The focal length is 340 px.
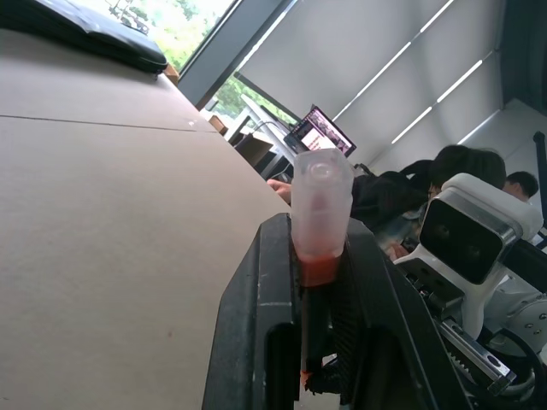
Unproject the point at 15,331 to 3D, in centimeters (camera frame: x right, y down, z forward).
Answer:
(-12.8, 6.2, 16.6)

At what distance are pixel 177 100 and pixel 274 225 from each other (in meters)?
0.67

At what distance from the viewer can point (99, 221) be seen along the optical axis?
266 millimetres

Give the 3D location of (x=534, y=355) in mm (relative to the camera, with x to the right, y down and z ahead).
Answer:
(186, 106, 237)

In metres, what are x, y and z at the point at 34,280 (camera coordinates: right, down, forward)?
(-0.138, 0.043, 0.193)

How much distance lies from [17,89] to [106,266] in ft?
0.71

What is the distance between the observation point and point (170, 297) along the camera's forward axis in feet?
0.85

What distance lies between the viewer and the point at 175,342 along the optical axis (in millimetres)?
232

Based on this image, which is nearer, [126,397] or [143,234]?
[126,397]

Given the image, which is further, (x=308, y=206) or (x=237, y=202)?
(x=237, y=202)

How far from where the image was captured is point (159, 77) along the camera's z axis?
2.346 feet

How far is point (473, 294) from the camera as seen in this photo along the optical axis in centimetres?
19.0

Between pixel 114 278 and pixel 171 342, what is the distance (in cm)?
6.0

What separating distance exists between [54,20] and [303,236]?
53.3 cm

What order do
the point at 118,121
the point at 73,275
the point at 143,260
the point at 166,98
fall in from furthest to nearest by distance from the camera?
the point at 166,98, the point at 118,121, the point at 143,260, the point at 73,275

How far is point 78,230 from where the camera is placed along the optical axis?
244 mm

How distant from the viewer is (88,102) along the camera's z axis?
0.41 metres

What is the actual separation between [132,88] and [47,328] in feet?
1.53

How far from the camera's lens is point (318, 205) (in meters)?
0.07

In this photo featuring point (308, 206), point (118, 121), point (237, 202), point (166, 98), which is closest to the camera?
point (308, 206)

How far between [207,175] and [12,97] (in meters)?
0.25

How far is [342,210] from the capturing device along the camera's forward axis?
6.9 cm

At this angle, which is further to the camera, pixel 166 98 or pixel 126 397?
pixel 166 98
